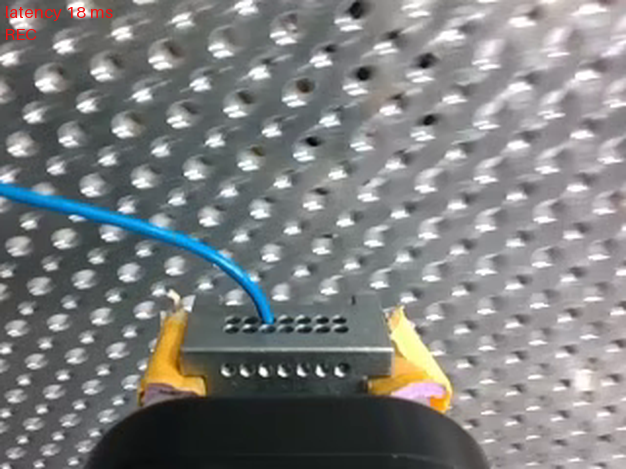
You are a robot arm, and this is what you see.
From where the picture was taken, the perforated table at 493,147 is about 20.4 cm away.
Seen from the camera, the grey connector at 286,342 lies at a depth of 11.5 cm.
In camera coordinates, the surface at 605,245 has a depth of 22.5 cm.
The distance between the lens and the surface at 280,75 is 19.1 cm.
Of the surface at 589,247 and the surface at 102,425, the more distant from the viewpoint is the surface at 102,425.
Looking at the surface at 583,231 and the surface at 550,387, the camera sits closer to the surface at 583,231.
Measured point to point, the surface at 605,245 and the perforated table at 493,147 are 6.1 cm apart.
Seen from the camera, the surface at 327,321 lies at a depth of 12.4 cm.
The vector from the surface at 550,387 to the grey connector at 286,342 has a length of 19.0 cm.
